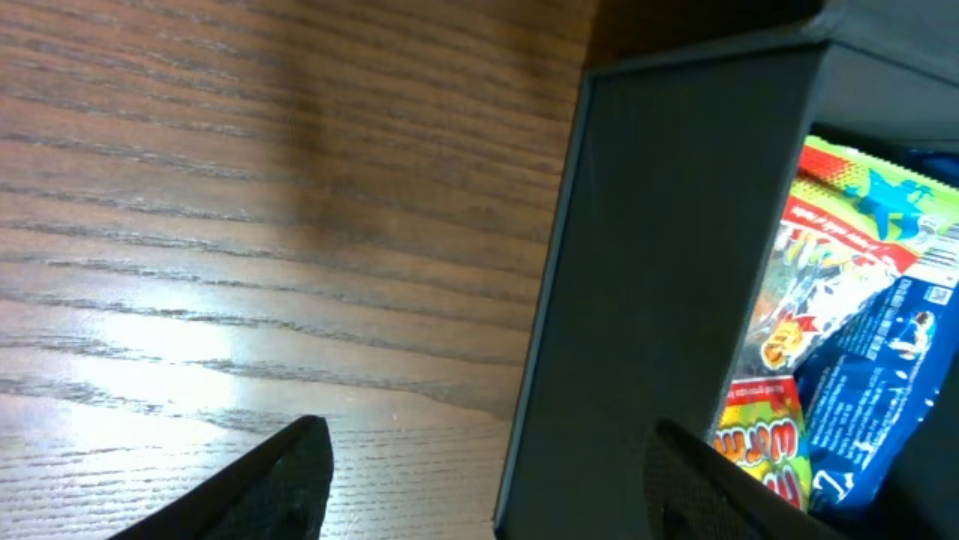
Depth reading at the blue packet near (x=871, y=375)? Tell me briefly.
201 mm.
What's the sideways correction so the jaws line up with the blue packet near (x=871, y=375)? Tell me briefly.
From here, 161 mm to the right.
